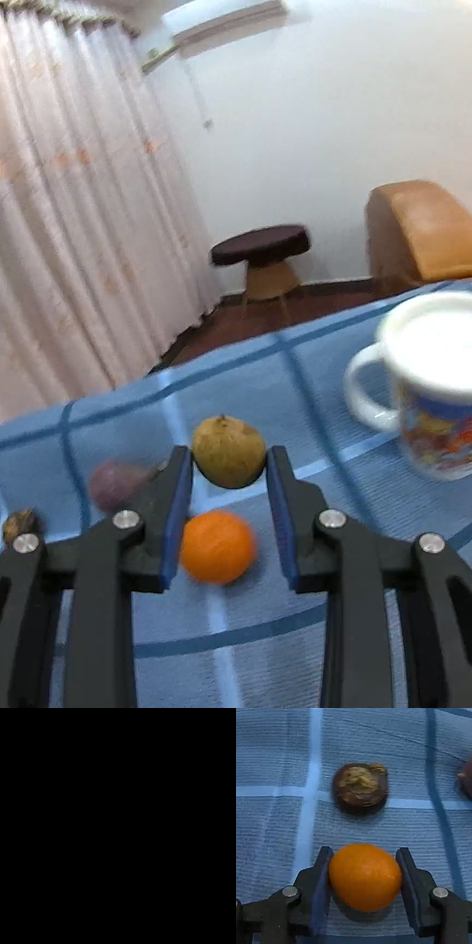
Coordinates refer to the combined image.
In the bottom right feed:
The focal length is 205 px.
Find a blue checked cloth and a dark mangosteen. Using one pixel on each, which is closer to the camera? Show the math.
Blue checked cloth: at (282, 732), depth ≈ 16.5 cm
Dark mangosteen: at (360, 788), depth ≈ 13.8 cm
Depths: 13.8 < 16.5
Closer: dark mangosteen
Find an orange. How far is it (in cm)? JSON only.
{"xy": [365, 879], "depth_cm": 9.0}
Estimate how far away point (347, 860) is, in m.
0.097
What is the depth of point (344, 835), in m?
0.137
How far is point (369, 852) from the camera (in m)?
0.099
